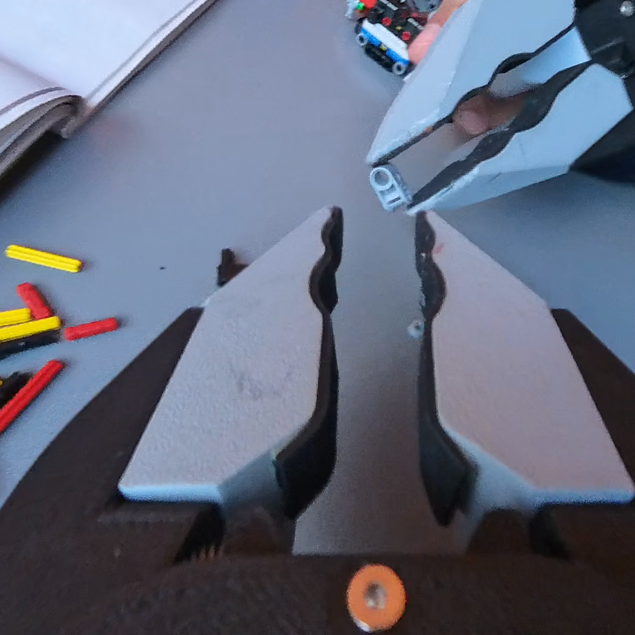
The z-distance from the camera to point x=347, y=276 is 23 centimeters.
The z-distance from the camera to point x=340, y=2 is 33 centimeters.
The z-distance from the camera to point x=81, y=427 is 8 centimeters.
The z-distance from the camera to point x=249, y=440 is 7 centimeters.
